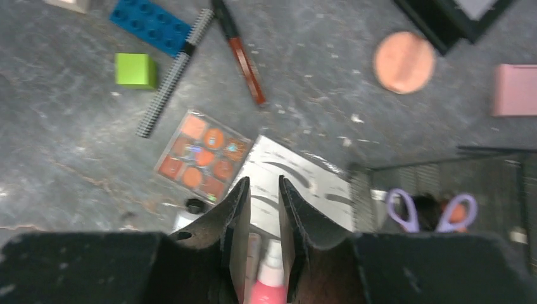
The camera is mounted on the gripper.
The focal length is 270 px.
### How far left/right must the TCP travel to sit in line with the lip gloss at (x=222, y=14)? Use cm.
Left by 3.8 cm.

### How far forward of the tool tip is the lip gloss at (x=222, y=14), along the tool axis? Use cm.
16.5 cm.

